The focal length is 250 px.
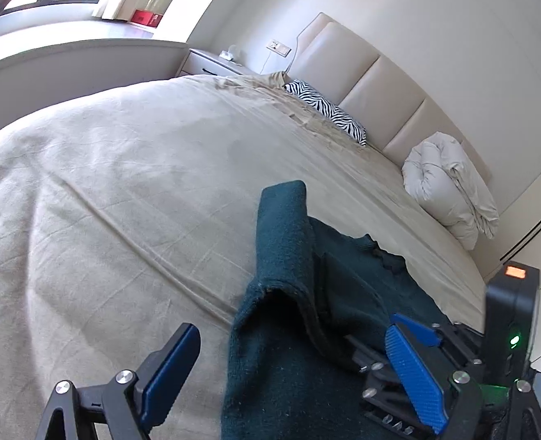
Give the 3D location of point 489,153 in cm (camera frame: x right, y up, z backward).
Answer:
(189.1, 66.9, -151.6)

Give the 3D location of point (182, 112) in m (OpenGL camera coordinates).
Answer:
(-0.167, 0.204, -0.420)

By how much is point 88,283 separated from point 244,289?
5.34 inches

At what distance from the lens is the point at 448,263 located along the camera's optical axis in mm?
752

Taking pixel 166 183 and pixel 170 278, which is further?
pixel 166 183

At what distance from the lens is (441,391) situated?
5.1 cm

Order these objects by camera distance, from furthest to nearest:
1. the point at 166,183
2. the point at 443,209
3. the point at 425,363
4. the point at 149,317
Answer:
the point at 443,209 → the point at 166,183 → the point at 149,317 → the point at 425,363

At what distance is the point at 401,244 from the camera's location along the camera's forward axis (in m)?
0.582

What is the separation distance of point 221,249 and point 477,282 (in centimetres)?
127.7

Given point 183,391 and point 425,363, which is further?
point 183,391

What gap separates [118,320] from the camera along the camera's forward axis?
0.138m

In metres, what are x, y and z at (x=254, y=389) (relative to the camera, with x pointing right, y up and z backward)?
(-0.014, -0.118, -0.147)

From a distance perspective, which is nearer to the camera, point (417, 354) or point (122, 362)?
point (417, 354)

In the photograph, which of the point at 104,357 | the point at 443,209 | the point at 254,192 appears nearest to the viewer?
the point at 104,357

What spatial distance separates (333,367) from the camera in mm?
193

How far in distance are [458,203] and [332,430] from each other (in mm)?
1366

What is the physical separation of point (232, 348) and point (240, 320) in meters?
0.025

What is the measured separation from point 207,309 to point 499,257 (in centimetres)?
244.1

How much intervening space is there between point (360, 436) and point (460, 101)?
233.8 centimetres

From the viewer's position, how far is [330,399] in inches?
6.55

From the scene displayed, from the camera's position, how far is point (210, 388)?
0.459 feet

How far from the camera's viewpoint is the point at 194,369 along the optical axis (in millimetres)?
144

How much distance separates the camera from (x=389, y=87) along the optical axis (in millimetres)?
1471
